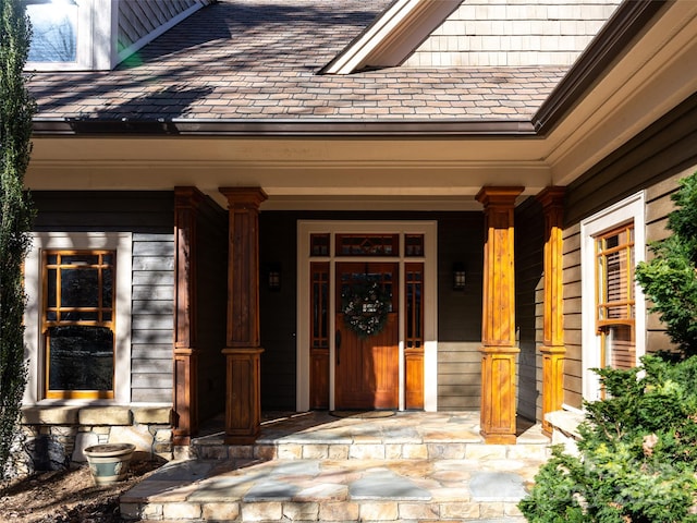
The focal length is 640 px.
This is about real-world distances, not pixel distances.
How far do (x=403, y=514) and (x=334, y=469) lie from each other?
0.93m

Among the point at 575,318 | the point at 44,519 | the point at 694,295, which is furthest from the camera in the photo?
the point at 575,318

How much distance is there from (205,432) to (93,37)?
152 inches

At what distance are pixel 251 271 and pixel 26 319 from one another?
6.91 feet

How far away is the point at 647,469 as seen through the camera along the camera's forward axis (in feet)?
8.05

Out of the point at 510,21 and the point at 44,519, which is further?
the point at 510,21

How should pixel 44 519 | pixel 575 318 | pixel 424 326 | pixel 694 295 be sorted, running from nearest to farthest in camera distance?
pixel 694 295 < pixel 44 519 < pixel 575 318 < pixel 424 326

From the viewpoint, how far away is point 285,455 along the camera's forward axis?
212 inches

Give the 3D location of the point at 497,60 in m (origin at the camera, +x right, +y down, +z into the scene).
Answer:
(1.42, -1.92, 6.09)

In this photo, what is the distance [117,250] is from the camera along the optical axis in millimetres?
5809

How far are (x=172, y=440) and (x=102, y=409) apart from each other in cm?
68

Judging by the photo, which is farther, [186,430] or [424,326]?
[424,326]

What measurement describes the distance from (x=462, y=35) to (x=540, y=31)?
76cm

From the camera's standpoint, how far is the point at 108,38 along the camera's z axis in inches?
238

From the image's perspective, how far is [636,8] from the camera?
2.87m

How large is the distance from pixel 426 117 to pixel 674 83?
1.74 metres

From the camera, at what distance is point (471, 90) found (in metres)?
5.38

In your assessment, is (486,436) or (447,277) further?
(447,277)

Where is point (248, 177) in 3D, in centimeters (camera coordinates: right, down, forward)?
(-86, -72, 548)

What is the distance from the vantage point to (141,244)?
229 inches

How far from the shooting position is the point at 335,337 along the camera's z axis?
7418 mm

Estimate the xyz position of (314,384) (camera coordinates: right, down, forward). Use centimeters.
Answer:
(-40, 143, 743)

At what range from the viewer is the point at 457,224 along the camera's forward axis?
7.46 m
